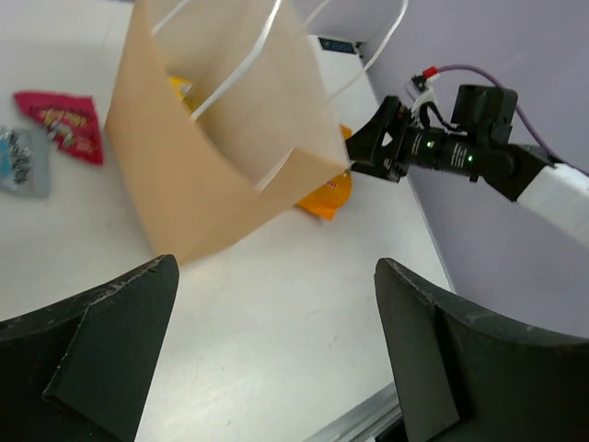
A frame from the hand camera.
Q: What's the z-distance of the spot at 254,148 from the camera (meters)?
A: 0.443
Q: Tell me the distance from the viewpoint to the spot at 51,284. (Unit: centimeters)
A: 39.8
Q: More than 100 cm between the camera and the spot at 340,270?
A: No
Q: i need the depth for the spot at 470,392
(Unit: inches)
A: 2.8
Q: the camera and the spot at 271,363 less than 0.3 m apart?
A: No
